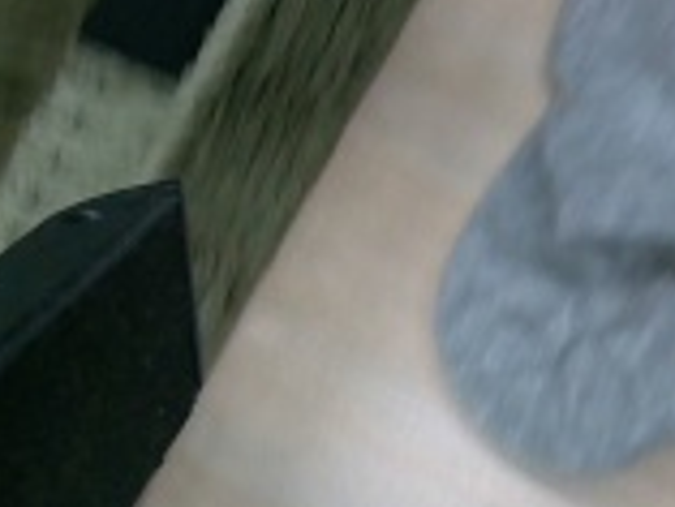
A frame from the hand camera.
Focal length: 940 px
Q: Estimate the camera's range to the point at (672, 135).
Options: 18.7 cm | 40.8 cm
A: 18.7 cm
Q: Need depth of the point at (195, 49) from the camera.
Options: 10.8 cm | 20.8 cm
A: 20.8 cm
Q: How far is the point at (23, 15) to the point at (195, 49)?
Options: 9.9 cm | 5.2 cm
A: 9.9 cm
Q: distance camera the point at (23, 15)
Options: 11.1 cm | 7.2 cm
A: 11.1 cm
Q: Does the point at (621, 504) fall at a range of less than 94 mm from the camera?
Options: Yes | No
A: No
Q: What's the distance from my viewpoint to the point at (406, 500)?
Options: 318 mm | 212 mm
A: 212 mm
